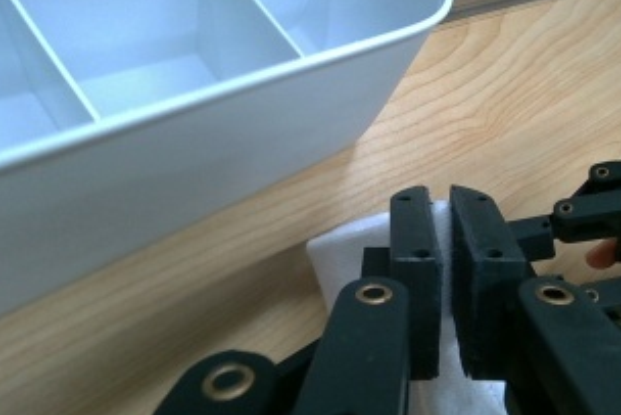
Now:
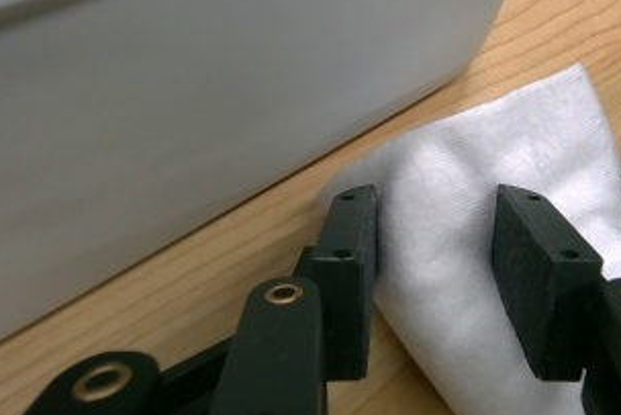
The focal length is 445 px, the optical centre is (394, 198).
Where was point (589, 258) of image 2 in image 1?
on the gripper
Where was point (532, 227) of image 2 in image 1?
on the gripper
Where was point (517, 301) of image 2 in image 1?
on the gripper
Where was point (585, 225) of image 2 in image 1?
hidden
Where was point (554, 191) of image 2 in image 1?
hidden
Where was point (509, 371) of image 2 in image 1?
hidden
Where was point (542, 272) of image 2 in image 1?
on the gripper
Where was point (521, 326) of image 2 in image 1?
on the gripper
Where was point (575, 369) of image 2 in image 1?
on the gripper
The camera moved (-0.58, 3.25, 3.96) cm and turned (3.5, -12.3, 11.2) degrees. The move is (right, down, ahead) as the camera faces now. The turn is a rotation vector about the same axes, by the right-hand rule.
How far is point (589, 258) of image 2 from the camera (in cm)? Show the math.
Match in image 1: it moves with the camera, so can't triangulate
Depth ≈ 7.8 cm
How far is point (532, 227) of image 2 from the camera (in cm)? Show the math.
Match in image 1: it moves with the camera, so can't triangulate
Depth ≈ 9.0 cm
